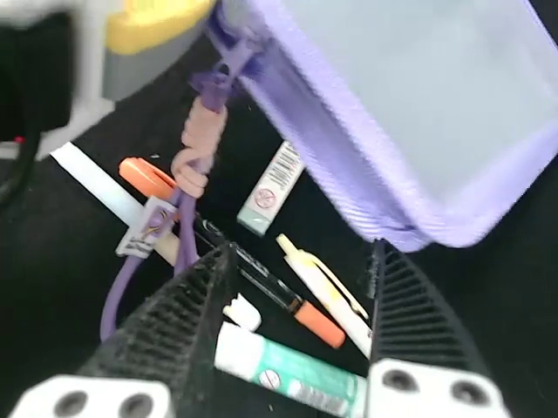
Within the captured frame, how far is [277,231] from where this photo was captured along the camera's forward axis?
21.6 cm

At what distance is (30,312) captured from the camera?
19.9 cm

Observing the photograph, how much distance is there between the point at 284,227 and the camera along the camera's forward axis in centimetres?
21.7

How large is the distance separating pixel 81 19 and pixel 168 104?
0.522 ft

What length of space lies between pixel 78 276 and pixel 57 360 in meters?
0.04

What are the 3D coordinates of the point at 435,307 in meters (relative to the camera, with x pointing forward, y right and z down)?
(0.098, 0.037, 0.024)

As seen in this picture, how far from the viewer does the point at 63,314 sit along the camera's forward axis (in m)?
0.20

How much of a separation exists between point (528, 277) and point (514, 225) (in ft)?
0.10

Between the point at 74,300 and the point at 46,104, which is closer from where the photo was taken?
the point at 46,104

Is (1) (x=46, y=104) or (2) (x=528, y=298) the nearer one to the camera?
(1) (x=46, y=104)

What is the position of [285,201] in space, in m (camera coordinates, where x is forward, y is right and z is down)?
(0.221, -0.001, -0.004)

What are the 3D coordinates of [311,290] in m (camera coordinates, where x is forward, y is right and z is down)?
(0.207, 0.013, 0.043)

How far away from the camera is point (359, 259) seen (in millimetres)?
218

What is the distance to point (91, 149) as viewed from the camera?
8.84 inches

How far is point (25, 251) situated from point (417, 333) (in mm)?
202

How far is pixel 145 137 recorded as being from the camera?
0.750 ft

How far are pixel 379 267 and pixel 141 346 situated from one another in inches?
2.72

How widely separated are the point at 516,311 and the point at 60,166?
10.60 inches

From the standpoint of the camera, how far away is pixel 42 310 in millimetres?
199

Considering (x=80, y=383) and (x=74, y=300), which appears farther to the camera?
(x=74, y=300)

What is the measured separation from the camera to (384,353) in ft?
0.28
